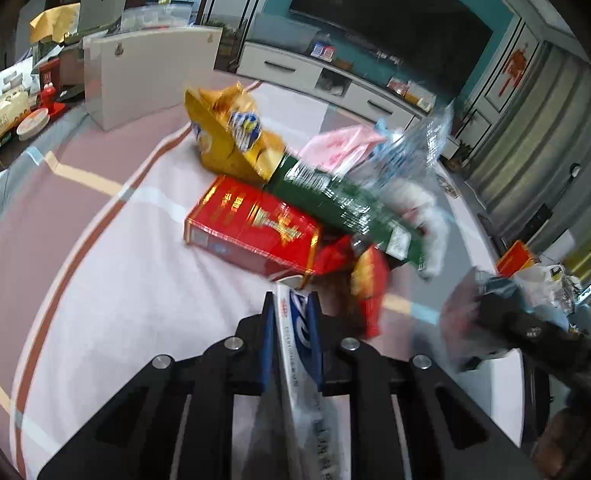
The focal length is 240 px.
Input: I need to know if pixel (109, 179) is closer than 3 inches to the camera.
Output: No
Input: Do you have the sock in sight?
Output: No
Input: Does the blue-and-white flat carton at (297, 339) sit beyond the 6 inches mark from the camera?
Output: No
